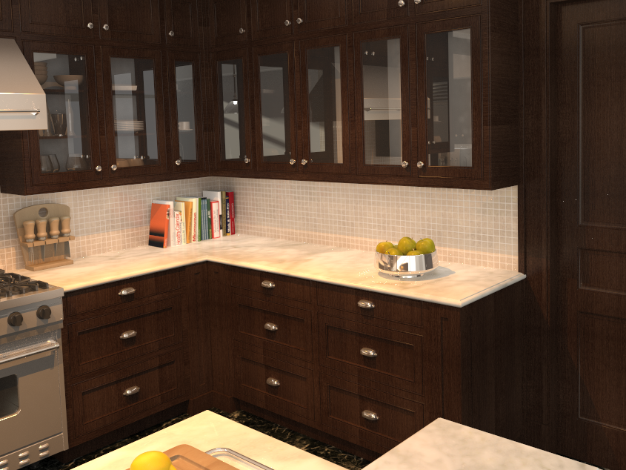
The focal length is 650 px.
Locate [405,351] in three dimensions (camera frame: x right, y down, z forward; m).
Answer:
(0.42, 0.52, 3.01)

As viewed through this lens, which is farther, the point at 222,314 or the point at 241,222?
the point at 241,222

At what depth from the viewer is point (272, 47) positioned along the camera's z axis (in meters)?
3.71

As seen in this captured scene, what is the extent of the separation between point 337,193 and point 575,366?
5.29 feet

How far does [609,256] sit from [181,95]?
8.50ft

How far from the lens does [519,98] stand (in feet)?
9.97

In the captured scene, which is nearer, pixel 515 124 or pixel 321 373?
pixel 515 124

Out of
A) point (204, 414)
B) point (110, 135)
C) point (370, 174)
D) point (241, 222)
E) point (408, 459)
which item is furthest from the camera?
point (241, 222)

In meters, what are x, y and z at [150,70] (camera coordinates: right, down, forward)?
(-0.96, -0.97, 3.84)

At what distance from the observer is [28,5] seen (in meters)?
3.28

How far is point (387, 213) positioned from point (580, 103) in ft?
3.95

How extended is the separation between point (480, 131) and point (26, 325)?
2258mm

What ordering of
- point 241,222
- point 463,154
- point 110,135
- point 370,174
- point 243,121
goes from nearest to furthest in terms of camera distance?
1. point 463,154
2. point 370,174
3. point 110,135
4. point 243,121
5. point 241,222

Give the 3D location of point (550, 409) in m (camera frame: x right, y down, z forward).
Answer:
(1.15, 0.84, 3.22)

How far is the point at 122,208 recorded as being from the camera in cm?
413

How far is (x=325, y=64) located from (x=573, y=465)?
2.72m

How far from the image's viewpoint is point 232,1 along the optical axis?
3.89 metres

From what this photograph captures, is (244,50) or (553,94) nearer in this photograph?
(553,94)

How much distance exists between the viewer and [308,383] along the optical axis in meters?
3.46

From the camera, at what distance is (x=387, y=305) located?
303 centimetres

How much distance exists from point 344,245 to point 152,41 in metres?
1.66

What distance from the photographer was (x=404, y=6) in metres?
3.06

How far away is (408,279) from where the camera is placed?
313 cm
